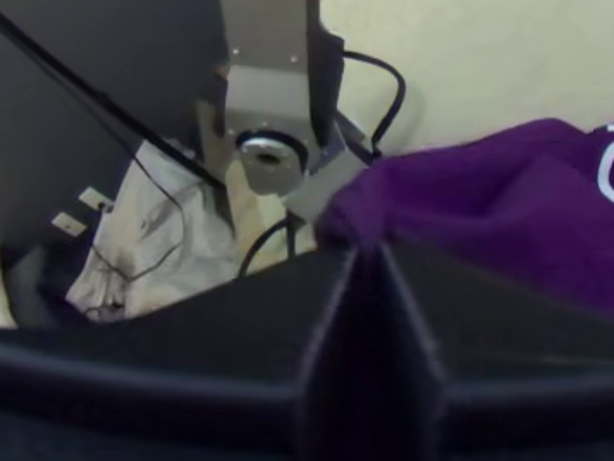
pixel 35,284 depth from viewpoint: 6 feet.
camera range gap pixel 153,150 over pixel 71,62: 1 foot.
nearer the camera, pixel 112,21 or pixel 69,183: Pixel 112,21.
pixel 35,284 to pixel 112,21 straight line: 3 feet.
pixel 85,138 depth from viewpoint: 6 feet.
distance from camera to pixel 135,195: 6 feet.
